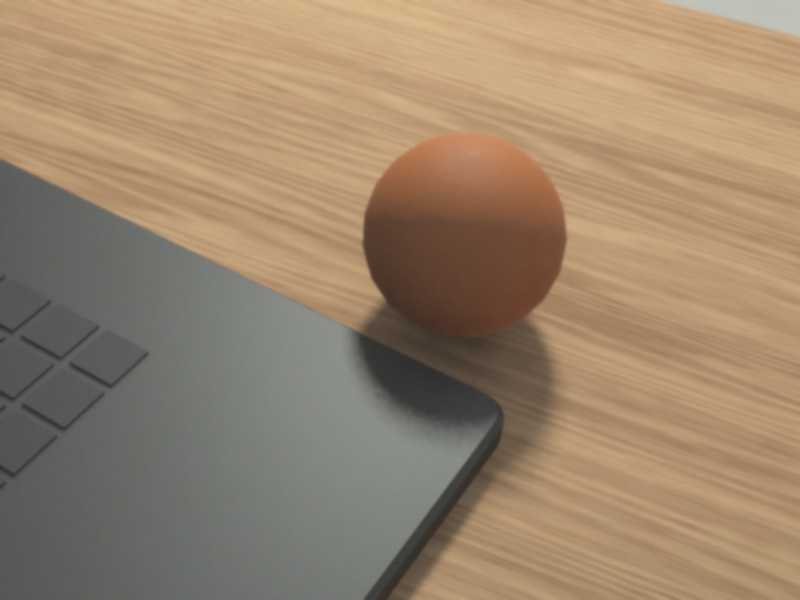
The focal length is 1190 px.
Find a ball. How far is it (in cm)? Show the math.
Pixel: (464, 235)
Edge pixels: (464, 133), (464, 337)
Size in the image = 337 - 133 = 204 px
True size ~ 6.1 cm
Depth = focal length * true size / size in the image = 1190 * 6.1 / 204 = 35.6 cm
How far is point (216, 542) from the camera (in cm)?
30.3
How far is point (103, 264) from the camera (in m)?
0.375
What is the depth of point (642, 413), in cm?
35.9
